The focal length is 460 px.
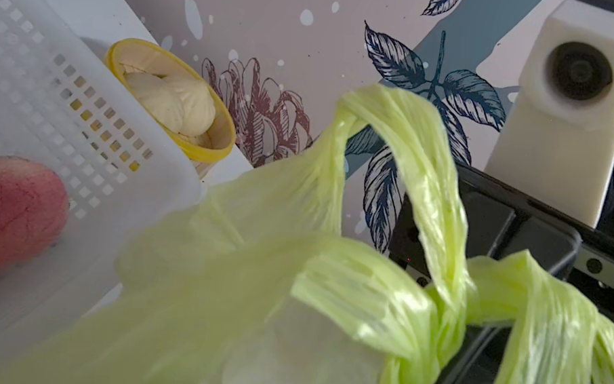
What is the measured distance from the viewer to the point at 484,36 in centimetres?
66.4

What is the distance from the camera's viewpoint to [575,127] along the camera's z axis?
149mm

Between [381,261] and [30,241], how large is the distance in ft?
1.031

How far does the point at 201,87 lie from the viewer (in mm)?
618

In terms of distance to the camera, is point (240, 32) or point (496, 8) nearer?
point (496, 8)

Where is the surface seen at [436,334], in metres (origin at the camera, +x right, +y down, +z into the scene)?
(0.033, 0.033, 0.112)

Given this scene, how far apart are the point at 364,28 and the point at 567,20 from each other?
24.81 inches

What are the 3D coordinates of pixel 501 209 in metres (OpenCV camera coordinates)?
(0.073, 0.007, 0.161)

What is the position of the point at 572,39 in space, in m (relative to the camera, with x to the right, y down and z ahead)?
(0.087, -0.047, 0.132)

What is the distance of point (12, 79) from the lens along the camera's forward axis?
41.7 centimetres

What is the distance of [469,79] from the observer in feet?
2.250

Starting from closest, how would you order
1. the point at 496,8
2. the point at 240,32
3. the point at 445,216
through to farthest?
1. the point at 445,216
2. the point at 496,8
3. the point at 240,32

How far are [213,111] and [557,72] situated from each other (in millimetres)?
531

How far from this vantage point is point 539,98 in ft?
0.495

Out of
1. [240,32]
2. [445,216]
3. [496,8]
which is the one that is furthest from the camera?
[240,32]

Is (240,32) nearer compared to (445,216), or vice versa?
(445,216)

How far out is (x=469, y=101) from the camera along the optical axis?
69.3cm

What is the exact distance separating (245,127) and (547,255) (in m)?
0.725

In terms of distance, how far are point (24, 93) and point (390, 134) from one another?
15.33 inches

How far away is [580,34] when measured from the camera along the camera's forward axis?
0.129 meters

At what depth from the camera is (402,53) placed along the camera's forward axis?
2.344 ft

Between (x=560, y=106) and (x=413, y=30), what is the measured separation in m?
0.598
